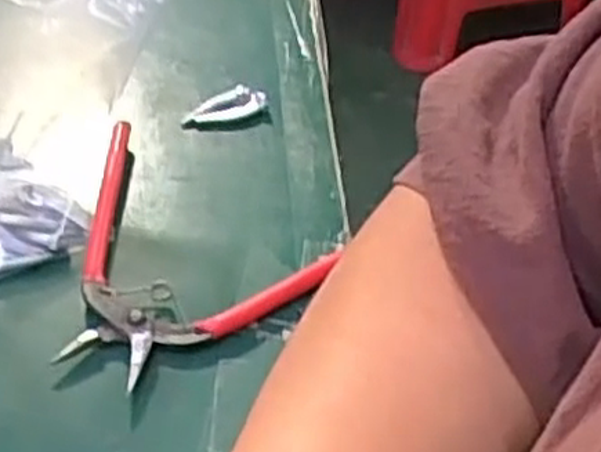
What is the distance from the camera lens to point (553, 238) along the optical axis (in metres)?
0.287

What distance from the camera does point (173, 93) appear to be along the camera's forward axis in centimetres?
48.7

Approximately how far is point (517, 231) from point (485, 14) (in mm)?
1657

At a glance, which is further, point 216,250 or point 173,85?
point 173,85

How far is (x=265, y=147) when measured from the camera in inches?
18.17

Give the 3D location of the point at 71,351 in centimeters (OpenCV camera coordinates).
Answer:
(-8.4, 4.6, 35.4)

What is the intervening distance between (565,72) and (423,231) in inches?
2.57

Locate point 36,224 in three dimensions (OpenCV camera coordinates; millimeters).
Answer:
(-107, -1, 393)

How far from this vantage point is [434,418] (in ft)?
0.910

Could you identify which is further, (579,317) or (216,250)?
(216,250)

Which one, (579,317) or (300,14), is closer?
(579,317)

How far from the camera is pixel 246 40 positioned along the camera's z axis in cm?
53.0

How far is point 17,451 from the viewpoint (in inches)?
12.95

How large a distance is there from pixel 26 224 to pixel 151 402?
0.323 feet

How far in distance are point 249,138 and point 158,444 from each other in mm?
179

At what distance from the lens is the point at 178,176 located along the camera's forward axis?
1.441 ft

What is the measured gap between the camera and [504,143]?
32.1cm

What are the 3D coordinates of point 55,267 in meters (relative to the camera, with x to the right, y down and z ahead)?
(-0.098, 0.017, 0.390)

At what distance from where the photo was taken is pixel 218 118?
0.472 metres

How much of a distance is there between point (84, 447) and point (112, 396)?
2.1 cm

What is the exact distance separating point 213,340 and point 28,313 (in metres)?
0.073

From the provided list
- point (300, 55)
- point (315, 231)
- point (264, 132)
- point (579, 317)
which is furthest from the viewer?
point (300, 55)

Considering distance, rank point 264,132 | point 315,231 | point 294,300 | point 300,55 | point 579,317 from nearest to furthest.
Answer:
point 579,317
point 294,300
point 315,231
point 264,132
point 300,55
